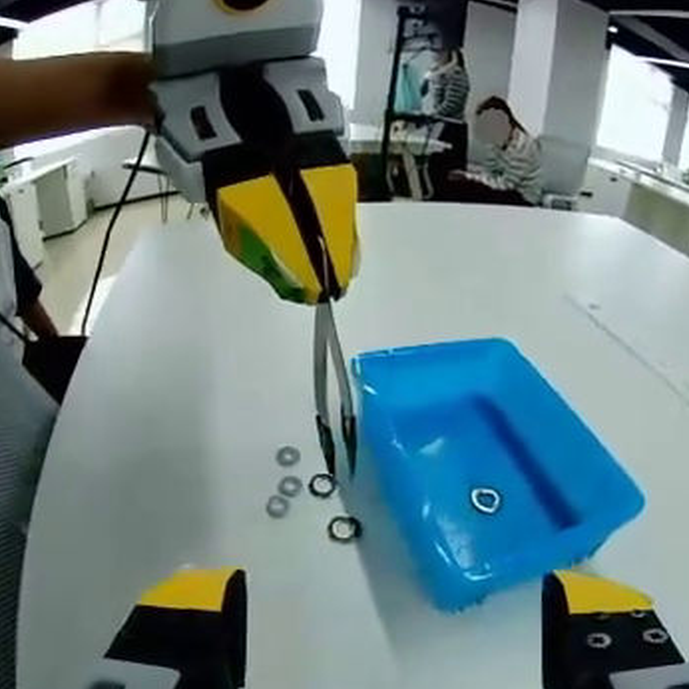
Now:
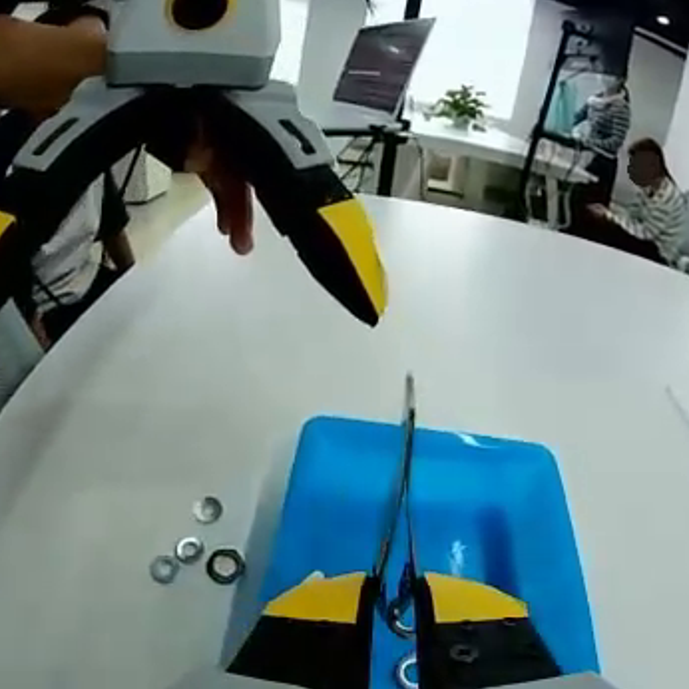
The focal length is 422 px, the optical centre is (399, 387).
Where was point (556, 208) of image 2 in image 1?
[418, 181]
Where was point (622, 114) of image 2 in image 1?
[457, 80]
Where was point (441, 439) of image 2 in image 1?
[433, 347]
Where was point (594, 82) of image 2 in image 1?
[432, 57]
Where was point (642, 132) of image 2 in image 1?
[484, 92]
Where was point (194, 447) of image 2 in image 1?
[244, 419]
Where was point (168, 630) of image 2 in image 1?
[298, 544]
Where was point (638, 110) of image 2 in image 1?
[476, 72]
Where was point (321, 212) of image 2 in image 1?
moved
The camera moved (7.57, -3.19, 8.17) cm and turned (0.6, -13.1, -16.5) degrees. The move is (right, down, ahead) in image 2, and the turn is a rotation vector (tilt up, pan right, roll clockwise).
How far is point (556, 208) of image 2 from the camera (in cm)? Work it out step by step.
Same point in image 1: (418, 181)
Lens distortion: too large to triangulate
Estimated depth ≈ 205.8 cm
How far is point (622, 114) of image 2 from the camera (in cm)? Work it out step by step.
Same point in image 1: (457, 80)
Lens distortion: too large to triangulate
Estimated depth ≈ 149.8 cm
